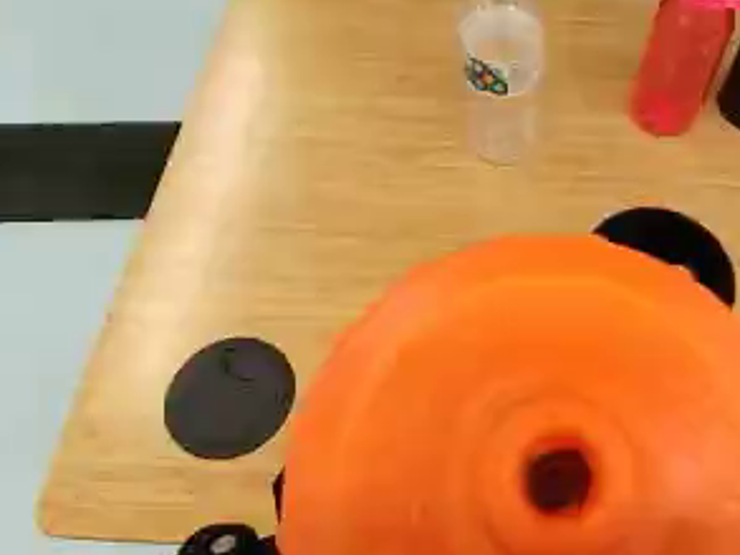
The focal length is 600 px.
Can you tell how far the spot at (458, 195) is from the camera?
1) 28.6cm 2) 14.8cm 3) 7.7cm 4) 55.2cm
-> 4)
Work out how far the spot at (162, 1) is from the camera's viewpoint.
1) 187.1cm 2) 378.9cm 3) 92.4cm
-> 1)
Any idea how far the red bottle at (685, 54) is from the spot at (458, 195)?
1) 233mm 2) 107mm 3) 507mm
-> 1)
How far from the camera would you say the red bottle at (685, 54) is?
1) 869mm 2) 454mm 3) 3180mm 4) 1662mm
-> 2)
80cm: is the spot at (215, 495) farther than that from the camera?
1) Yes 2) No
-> 2)
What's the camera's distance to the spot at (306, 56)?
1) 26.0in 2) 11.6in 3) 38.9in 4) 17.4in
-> 1)
